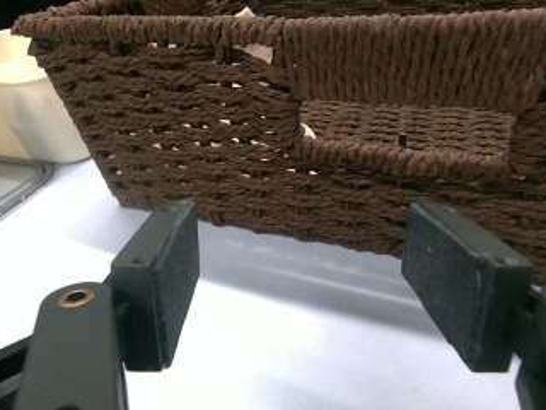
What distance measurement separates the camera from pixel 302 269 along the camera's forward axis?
0.623 feet

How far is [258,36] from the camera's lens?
135 millimetres

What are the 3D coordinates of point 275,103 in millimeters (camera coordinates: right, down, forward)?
(1, -41, 150)

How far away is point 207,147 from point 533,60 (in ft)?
0.461

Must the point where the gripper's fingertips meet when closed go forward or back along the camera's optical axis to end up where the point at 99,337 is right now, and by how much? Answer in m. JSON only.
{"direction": "back", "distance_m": 0.055}

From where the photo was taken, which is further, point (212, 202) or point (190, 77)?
point (212, 202)

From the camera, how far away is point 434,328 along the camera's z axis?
0.154 metres

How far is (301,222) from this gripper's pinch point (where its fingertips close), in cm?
8.5

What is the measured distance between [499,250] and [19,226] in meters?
0.286

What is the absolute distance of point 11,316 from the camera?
7.46 inches

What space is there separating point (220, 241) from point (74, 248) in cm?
9.4

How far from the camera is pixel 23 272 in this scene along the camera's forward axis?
0.709ft

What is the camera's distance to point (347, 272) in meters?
0.184

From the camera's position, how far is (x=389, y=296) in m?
0.170

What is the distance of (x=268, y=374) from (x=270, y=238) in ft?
0.264

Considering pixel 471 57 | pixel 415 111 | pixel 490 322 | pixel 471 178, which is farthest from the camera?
pixel 415 111

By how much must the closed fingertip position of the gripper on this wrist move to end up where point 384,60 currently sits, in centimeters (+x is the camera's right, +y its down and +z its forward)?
(2.9, -5.6, 1.0)

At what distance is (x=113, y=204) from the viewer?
262mm

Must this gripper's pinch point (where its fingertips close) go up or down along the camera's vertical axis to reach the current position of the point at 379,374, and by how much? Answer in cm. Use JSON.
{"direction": "down", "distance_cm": 5.7}

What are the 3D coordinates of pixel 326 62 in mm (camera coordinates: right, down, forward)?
(19, -51, 132)

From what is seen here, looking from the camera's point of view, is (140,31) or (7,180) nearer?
(140,31)

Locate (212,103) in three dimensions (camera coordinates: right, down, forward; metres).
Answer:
(-0.028, -0.046, 0.169)

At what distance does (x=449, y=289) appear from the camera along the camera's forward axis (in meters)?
0.081

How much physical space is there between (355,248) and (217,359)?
0.087m

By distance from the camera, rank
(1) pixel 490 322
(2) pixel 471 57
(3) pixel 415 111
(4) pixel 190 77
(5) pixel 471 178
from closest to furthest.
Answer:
(1) pixel 490 322 < (2) pixel 471 57 < (5) pixel 471 178 < (4) pixel 190 77 < (3) pixel 415 111

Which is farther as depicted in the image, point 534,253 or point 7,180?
point 7,180
